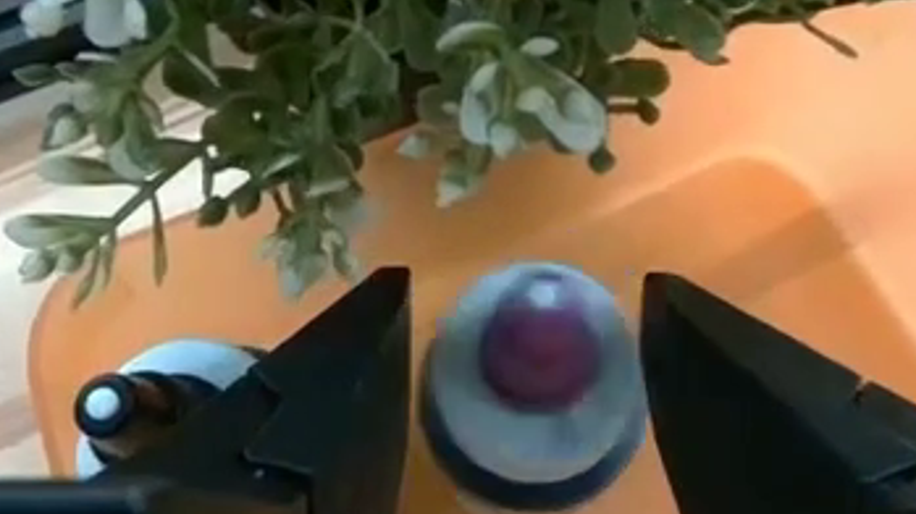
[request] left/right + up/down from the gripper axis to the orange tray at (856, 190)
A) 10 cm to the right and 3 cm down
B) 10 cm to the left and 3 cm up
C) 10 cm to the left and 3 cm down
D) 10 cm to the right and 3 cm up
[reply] A
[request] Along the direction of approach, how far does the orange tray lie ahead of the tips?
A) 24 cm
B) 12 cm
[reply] B
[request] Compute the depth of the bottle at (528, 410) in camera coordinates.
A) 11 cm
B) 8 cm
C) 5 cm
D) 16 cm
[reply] A
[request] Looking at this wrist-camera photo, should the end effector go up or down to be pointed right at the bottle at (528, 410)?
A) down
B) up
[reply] A
